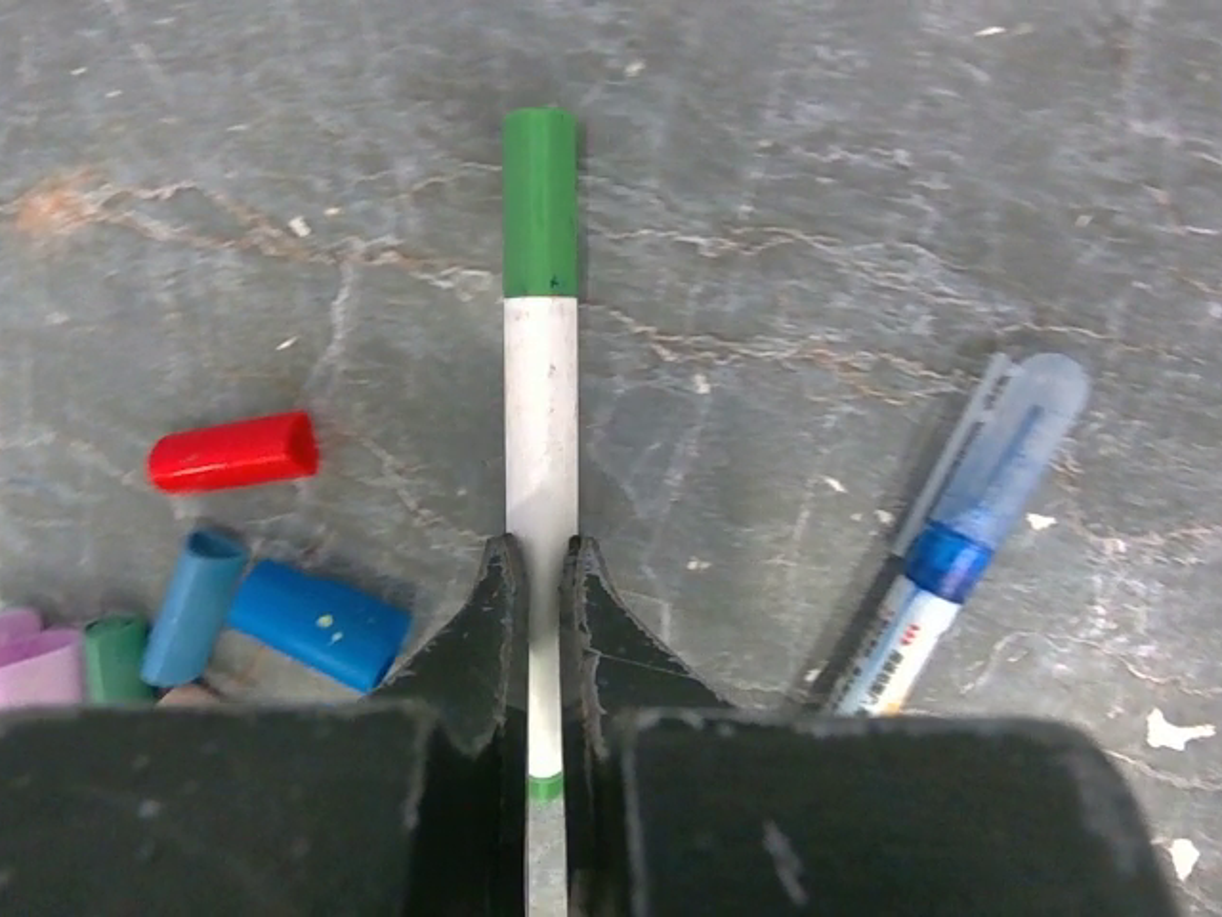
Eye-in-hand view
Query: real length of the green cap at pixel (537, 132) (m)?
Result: 0.030 meters
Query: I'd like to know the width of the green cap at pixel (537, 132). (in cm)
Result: 1.2 centimeters
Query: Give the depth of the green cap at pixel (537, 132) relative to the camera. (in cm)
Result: 13.4 centimeters
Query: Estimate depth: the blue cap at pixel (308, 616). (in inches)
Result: 6.0 inches
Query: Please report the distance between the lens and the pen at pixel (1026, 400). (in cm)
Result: 13.7 centimeters
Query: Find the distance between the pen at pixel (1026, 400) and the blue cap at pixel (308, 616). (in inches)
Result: 5.2 inches
